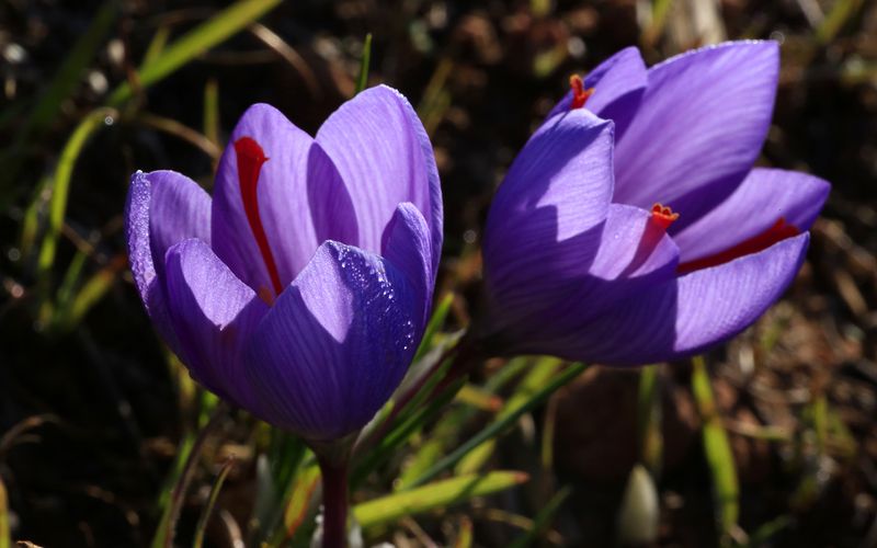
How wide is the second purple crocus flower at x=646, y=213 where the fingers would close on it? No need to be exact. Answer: 4 cm or so.
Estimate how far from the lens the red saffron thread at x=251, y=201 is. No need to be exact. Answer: The red saffron thread at x=251, y=201 sits about 16 cm away.
